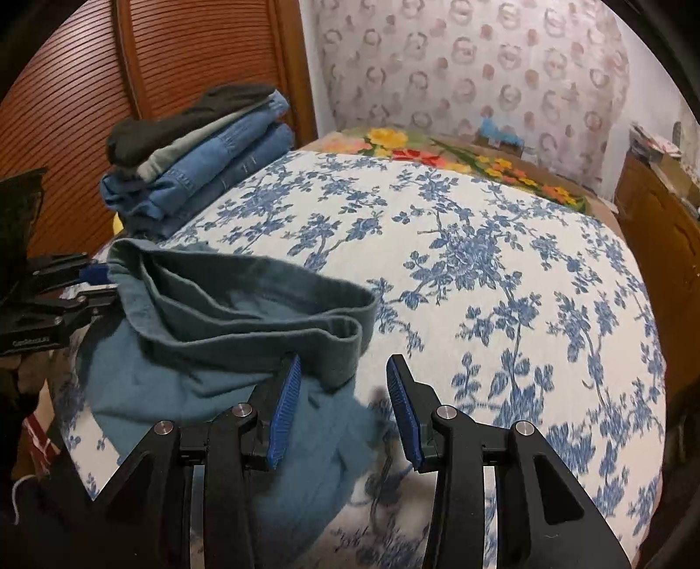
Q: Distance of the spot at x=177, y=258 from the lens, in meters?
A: 0.158 meters
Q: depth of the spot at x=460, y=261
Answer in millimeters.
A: 193 millimeters
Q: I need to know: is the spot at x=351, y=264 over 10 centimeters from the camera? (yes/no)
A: Yes
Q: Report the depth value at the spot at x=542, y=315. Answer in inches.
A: 6.0 inches
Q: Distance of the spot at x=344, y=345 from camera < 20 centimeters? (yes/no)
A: Yes
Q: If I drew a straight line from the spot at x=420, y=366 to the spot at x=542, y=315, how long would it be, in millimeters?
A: 101 millimeters
